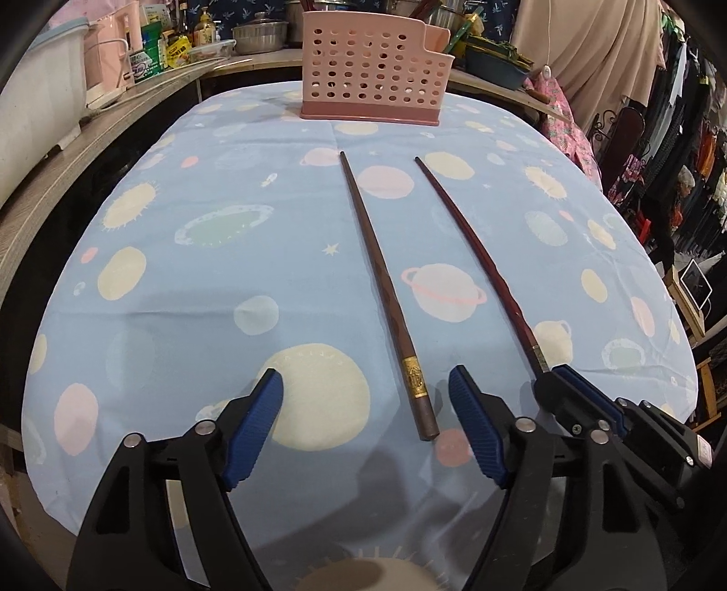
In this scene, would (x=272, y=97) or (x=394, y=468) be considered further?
(x=272, y=97)

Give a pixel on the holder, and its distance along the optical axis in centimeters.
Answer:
[373,77], 25.7 centimeters

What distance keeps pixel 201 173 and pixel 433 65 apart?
291 mm

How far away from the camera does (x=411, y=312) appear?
149 millimetres

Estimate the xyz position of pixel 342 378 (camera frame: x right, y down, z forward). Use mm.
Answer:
(-10, 39, 125)

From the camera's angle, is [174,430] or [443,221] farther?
[443,221]

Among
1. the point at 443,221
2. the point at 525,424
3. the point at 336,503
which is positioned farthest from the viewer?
the point at 443,221

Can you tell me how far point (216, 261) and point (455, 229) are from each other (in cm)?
16.6

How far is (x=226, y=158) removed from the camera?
0.23 metres

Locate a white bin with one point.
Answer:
[32, 105]

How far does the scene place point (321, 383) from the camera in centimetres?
12.3

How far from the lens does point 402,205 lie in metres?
0.20

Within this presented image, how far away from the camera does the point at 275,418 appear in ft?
0.33

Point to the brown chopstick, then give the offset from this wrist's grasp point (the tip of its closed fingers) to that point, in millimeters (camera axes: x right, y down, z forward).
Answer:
(382, 282), offset (10, -42, 26)

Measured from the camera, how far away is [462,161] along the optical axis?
0.852 feet

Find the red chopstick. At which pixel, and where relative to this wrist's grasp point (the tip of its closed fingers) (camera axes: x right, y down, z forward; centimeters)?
[488,266], offset (8.3, -5.4, 4.4)

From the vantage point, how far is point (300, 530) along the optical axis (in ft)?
0.27

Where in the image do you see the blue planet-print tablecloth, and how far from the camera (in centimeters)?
[182, 273], 14.9 centimeters

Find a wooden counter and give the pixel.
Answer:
[55,182]

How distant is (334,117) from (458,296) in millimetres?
275

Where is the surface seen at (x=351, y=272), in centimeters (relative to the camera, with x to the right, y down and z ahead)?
(-0.7, -1.2, 16.1)

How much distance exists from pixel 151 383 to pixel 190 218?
0.12 meters

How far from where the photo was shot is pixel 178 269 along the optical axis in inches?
5.89
